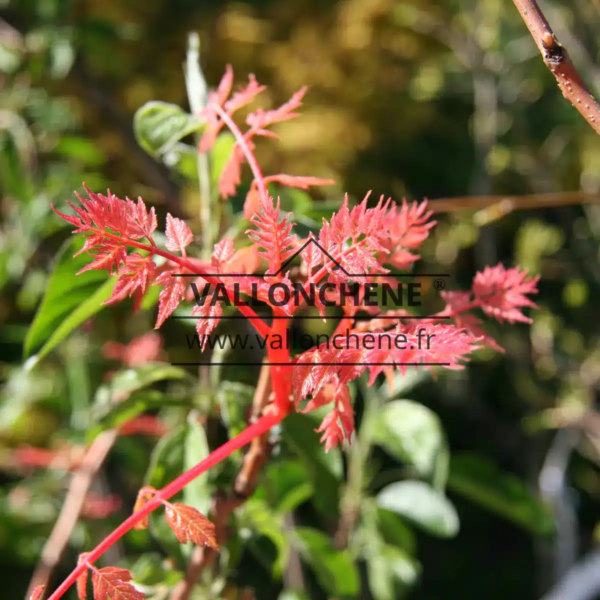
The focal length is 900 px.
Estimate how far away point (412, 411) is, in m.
0.45
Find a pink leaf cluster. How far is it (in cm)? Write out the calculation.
Pixel: (323, 264)
Edge pixels: (78, 196), (499, 347)
Size in the image = √((499 − 78)² + (347 − 196)²) = 447 px
True size ≈ 12.9 cm
Distance = focal length × true size / size in the image = 900 × 12.9 / 447 = 26.0 cm
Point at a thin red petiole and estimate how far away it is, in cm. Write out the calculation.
Pixel: (193, 269)
Edge pixels: (90, 228), (269, 327)
Size in the image = √((269 − 90)² + (327 − 228)²) = 205 px
True size ≈ 5.7 cm
Distance = focal length × true size / size in the image = 900 × 5.7 / 205 = 25.0 cm
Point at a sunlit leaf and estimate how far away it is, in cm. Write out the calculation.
Pixel: (66, 299)
Edge pixels: (26, 357), (88, 256)
Size in the image = √((88 − 26)² + (357 − 256)²) = 119 px
True size ≈ 4.5 cm
Distance = focal length × true size / size in the image = 900 × 4.5 / 119 = 34.0 cm
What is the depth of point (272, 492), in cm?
40.3
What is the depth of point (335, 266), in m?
0.25
